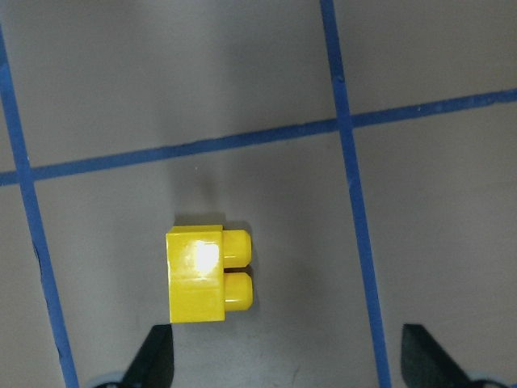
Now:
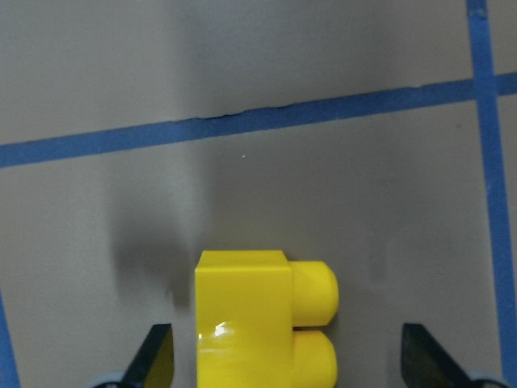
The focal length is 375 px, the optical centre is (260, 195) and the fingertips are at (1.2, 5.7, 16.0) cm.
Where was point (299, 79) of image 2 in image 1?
[229, 120]
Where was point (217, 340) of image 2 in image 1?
[179, 275]
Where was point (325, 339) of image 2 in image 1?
[245, 276]
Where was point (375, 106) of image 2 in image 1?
[276, 136]
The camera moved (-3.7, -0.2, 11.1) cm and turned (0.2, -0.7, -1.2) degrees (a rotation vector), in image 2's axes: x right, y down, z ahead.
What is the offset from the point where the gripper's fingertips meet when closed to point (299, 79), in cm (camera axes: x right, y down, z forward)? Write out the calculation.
Same point in image 1: (229, 120)
Lens distortion: small
With the camera's turn undone = (229, 120) rotated by (-0.2, 0.7, 1.2) degrees = (235, 121)
Shift in x = 235 - 299 = -64 px
Pixels from centre = 235 - 260 = -25 px
Depth = (focal length × move right - pixels from centre × move ahead) / shift = (375 × (-3.7) - (-25) × 11.1) / (-64) = (-1387.5 - (-277.5)) / (-64) = -1110 / (-64) = 17.3 cm
Right of the camera = (x - centre x) × depth / focal length = (299 - 260) × 17.3 / 375 = 1.8 cm
Down from the camera = (y - centre y) × depth / focal length = (79 - 195) × 17.3 / 375 = -5.4 cm
From the fingertips = (right, down, depth) - fingertips = (1.8, -5.4, 17.3) - (1.2, 5.7, 16.0) = (0.6, -11.1, 1.3) cm
Would the fingertips close on that exact spot? no
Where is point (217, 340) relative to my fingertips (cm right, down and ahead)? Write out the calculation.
Same point in image 1: (179, 275)
Lens distortion: small
With the camera's turn undone = (179, 275) rotated by (-0.2, 0.7, 1.2) degrees = (182, 274)
Shift in y = 274 - 340 = -66 px
Pixels from centre = 274 - 195 = 79 px
Depth = (focal length × move down - pixels from centre × move ahead) / shift = (375 × (-0.2) - 79 × 11.1) / (-66) = (-75 - 876.9) / (-66) = -951.9 / (-66) = 14.4 cm
Right of the camera = (x - centre x) × depth / focal length = (217 - 260) × 14.4 / 375 = -1.7 cm
Down from the camera = (y - centre y) × depth / focal length = (340 - 195) × 14.4 / 375 = 5.6 cm
From the fingertips = (right, down, depth) - fingertips = (-1.7, 5.6, 14.4) - (1.2, 5.7, 16.0) = (-2.9, -0.1, -1.6) cm
Would the fingertips close on that exact spot? maybe
